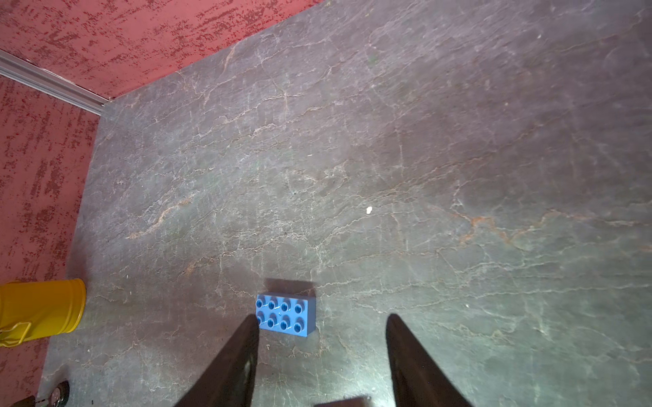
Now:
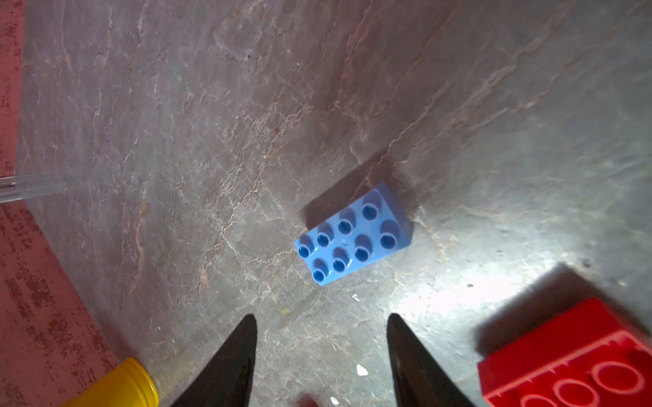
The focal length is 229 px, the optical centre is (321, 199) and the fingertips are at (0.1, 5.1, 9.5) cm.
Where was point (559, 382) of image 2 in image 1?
out of view
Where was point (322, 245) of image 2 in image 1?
[269, 307]
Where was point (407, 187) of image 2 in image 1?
[323, 308]
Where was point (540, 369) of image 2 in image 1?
out of view
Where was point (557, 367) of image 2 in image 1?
out of view
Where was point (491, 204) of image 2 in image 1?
[349, 343]
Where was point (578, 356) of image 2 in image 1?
out of view
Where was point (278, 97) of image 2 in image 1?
[295, 221]
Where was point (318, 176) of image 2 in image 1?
[290, 270]
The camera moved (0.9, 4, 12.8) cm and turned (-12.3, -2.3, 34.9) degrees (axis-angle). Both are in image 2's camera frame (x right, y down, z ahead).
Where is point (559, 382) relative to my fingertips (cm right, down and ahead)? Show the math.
Same point in image 1: out of view, so can't triangulate
Depth by eye ~ 9.9 cm
Right of the camera ~ 10.3 cm
Down from the camera ~ 7.4 cm
From the fingertips = (right, down, depth) - fingertips = (10.3, 7.4, 9.9) - (0.1, 5.1, 9.5) = (10.2, 2.3, 0.4) cm
Is that point where the fingertips would close? no
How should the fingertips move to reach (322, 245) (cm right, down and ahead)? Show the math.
Same point in image 1: (269, 307)
Lens distortion: small, but non-square pixels can throw off triangulation
Depth by eye ~ 13.0 cm
Right of the camera = (x - centre x) * depth / focal length = (322 - 321) * 13.0 / 229 = 0.1 cm
Down from the camera = (y - centre y) * depth / focal length = (245 - 199) * 13.0 / 229 = 2.6 cm
From the fingertips = (right, down, depth) - fingertips = (0.1, 2.6, 13.0) - (0.1, 5.1, 9.5) = (0.0, -2.5, 3.5) cm
Is that point where the fingertips would close? no
